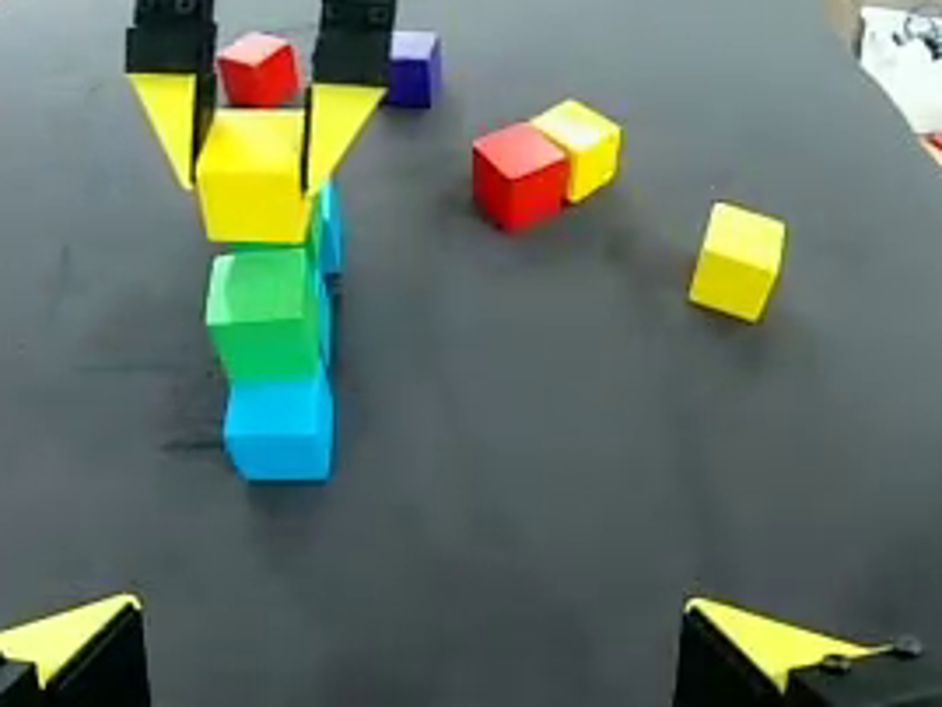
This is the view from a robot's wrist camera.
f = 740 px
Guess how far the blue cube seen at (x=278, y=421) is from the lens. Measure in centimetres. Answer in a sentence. Looking through the camera, the blue cube seen at (x=278, y=421) is about 22.9 centimetres away.
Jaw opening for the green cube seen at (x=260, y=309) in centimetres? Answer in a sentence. The width of the green cube seen at (x=260, y=309) is 3.4 centimetres.
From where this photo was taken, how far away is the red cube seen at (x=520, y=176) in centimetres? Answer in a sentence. The z-distance from the camera to the red cube seen at (x=520, y=176) is 29.6 centimetres.
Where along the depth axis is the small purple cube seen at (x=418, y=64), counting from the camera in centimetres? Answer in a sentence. The distance between the lens and the small purple cube seen at (x=418, y=64) is 35.7 centimetres.
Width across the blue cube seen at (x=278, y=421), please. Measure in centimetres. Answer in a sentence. Width-wise, the blue cube seen at (x=278, y=421) comes in at 3.4 centimetres.
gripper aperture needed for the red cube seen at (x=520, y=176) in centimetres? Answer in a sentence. The width across the red cube seen at (x=520, y=176) works out to 3.9 centimetres.
